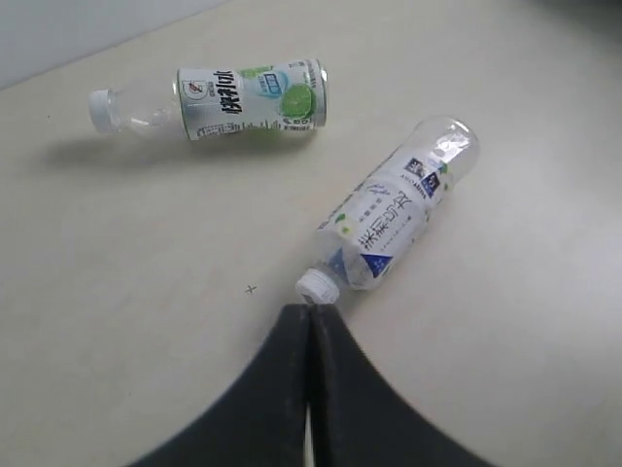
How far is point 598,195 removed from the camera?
457 mm

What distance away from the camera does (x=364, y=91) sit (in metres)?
0.549

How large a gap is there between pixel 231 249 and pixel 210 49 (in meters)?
0.304

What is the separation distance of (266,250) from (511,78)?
1.218 ft

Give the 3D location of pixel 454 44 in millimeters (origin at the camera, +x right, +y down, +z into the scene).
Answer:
(185, -213, 613)

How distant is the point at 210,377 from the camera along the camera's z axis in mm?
339

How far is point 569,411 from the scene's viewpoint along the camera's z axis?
332mm

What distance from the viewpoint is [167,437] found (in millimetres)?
315

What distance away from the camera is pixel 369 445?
0.206 feet

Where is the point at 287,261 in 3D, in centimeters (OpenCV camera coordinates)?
(-1.8, 4.1, 40.2)

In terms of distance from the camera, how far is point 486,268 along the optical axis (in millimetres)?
403

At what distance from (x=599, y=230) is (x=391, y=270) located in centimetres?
19.5

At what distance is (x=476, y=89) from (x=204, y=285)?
1.250 ft

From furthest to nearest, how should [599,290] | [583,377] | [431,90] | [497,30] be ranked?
[497,30] > [431,90] > [599,290] > [583,377]

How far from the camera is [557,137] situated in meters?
0.506

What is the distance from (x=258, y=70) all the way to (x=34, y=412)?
332mm

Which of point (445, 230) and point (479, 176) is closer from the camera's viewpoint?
point (445, 230)

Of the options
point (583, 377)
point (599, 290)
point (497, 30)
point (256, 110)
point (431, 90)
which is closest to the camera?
point (583, 377)

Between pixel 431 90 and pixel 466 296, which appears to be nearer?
pixel 466 296

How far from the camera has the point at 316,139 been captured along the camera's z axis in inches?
19.58

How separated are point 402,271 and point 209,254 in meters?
0.163

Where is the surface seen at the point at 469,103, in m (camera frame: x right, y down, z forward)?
(0.180, -0.121, 0.539)

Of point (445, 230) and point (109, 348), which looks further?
point (445, 230)
